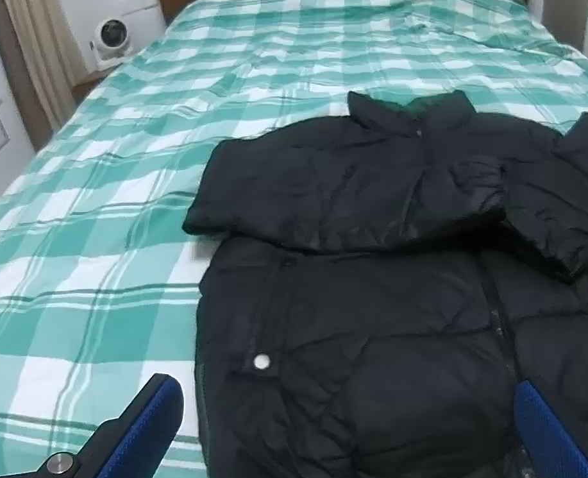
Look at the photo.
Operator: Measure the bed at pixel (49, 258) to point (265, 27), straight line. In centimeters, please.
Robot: 118.1 cm.
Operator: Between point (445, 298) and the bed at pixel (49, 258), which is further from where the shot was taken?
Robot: The bed at pixel (49, 258).
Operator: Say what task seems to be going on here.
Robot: A jacket seems to be getting folded with a gripper.
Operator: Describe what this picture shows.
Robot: A black puffer jacket with its sleeves folded across the front lies on a green and white checked bedspread, with blue and black gripper fingers at the lower edges.
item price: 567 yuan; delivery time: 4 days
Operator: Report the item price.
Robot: The item price is 567 yuan.
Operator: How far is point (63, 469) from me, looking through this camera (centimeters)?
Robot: 6.5 cm.
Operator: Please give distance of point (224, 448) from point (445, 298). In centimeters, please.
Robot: 20.3 cm.
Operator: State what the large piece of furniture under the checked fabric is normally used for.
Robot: It is normally used for sleeping or resting.
